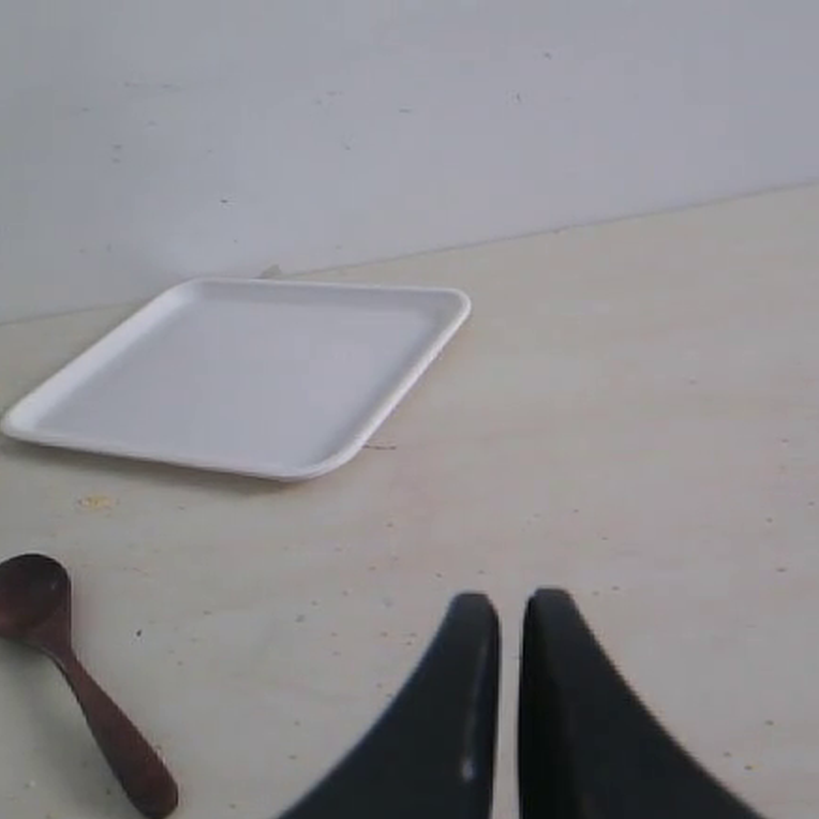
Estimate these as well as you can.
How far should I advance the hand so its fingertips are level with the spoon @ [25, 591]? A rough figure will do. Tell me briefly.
About 280 mm along the axis.
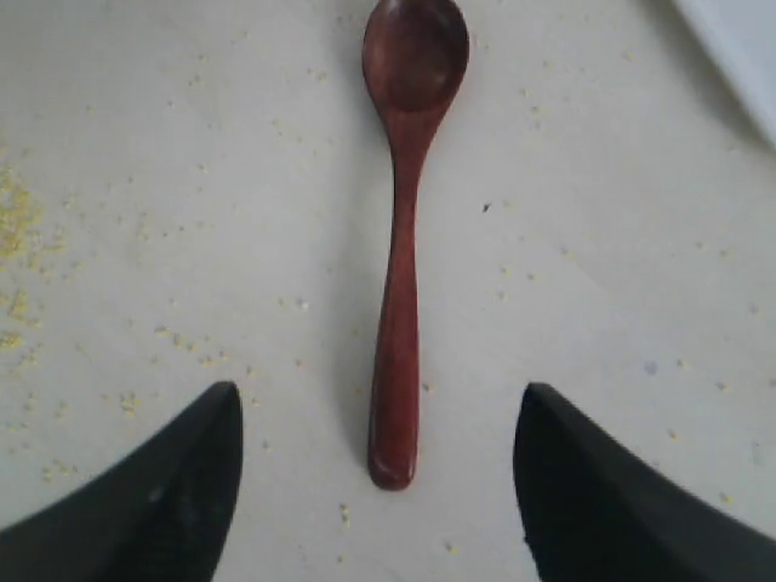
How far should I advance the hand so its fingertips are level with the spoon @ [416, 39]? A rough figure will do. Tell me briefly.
About 137 mm along the axis.
